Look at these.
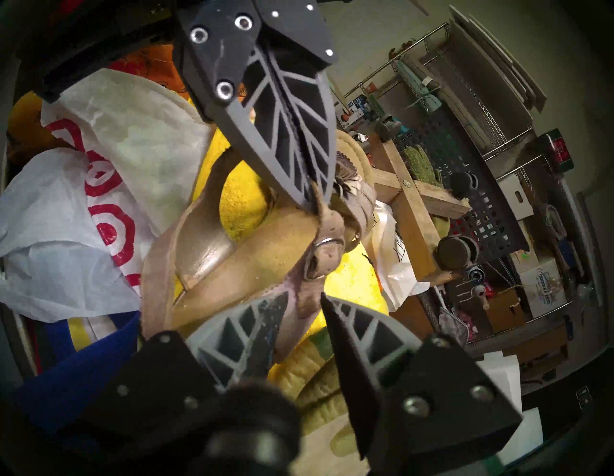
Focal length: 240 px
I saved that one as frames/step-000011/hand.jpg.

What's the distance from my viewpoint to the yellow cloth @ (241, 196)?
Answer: about 19cm
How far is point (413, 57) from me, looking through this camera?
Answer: about 205cm
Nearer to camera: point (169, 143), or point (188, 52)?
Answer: point (188, 52)
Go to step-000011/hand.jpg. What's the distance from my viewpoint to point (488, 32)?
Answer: about 132cm
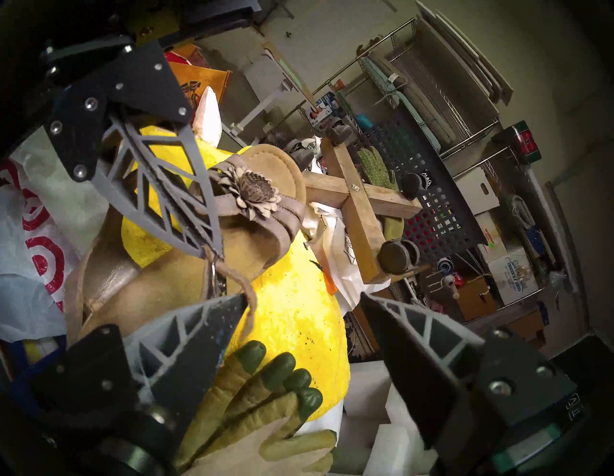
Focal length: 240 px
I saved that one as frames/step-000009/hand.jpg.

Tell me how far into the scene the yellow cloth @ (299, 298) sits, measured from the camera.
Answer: about 28cm
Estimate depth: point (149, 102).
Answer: about 8cm
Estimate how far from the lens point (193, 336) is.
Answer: about 8cm
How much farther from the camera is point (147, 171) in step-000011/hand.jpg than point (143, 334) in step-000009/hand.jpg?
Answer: 7cm
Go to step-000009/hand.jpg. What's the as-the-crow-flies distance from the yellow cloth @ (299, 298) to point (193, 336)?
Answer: about 21cm
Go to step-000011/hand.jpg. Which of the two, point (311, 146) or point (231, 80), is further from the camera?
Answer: point (311, 146)
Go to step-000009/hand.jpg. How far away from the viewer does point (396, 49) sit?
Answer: about 205cm
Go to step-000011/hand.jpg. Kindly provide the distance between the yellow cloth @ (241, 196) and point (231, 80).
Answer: about 11cm
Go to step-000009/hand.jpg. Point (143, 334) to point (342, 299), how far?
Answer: about 43cm
